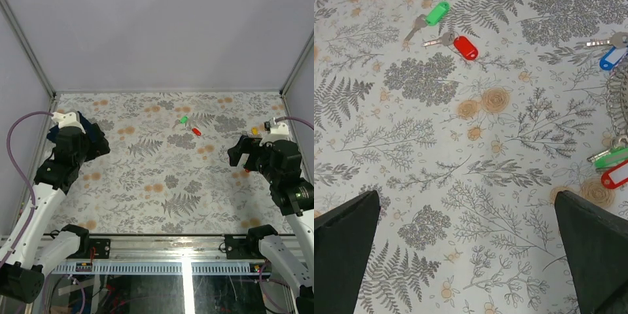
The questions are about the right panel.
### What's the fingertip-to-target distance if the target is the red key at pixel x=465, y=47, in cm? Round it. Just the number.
37

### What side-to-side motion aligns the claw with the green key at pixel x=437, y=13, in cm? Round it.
left by 5

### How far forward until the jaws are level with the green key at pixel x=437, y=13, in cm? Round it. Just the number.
42

